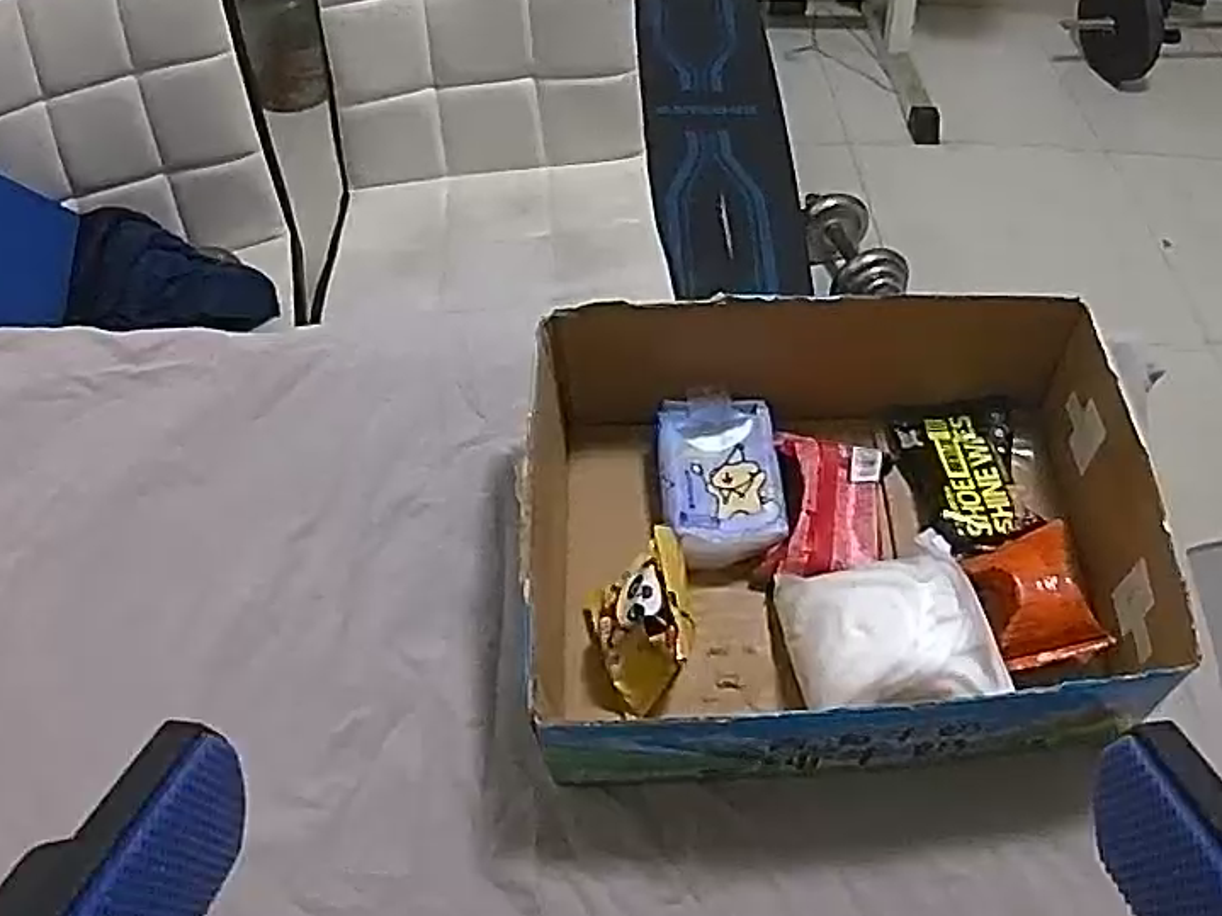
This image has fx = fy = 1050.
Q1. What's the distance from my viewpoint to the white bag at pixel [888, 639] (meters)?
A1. 0.534 meters

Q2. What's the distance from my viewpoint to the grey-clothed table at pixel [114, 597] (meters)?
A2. 0.605 meters

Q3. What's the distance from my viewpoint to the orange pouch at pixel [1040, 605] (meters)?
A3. 0.556 meters

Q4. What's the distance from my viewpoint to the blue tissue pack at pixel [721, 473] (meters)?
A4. 0.628 meters

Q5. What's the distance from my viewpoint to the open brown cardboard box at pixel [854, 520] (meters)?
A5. 0.618 meters

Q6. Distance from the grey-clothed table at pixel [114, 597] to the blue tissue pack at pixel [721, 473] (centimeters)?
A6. 39.9 centimeters

